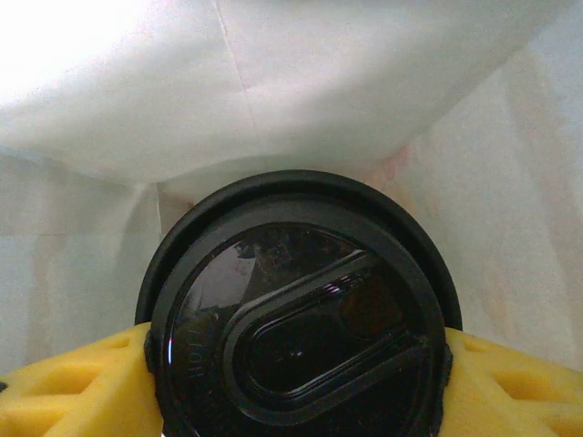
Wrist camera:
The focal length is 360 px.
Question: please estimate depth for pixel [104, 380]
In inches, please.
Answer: 2.6 in

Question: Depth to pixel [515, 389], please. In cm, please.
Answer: 6.8 cm

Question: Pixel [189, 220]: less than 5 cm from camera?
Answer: No

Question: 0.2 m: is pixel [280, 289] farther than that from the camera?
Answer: No

